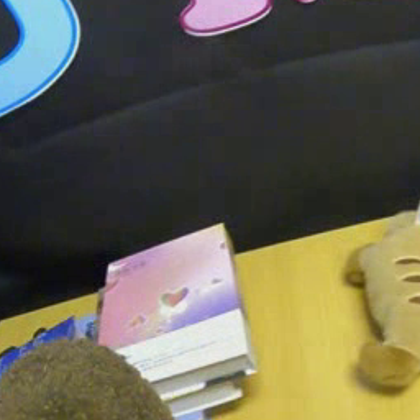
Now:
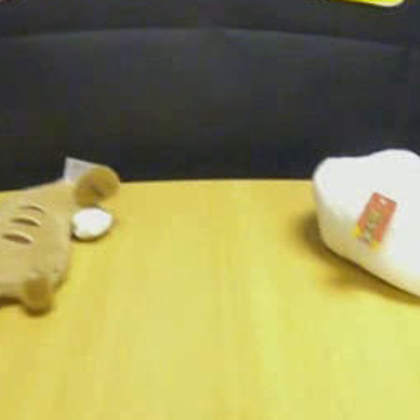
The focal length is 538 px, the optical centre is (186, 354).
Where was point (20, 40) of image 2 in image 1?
[281, 68]
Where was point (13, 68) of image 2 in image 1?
[280, 100]
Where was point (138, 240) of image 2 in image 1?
out of view
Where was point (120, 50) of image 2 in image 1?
[386, 67]
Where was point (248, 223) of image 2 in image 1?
out of view
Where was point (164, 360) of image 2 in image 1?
out of view
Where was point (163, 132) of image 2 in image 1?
out of view
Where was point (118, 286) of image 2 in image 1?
out of view
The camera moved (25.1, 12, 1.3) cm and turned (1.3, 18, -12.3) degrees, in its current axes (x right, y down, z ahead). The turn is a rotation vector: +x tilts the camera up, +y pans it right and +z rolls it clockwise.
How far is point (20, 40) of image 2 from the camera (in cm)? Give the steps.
In image 1: (281, 68)
Lens distortion: too large to triangulate
Depth by eye ≈ 61.9 cm
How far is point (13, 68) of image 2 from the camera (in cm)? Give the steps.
In image 1: (280, 100)
Lens distortion: too large to triangulate
Depth by eye ≈ 65.1 cm
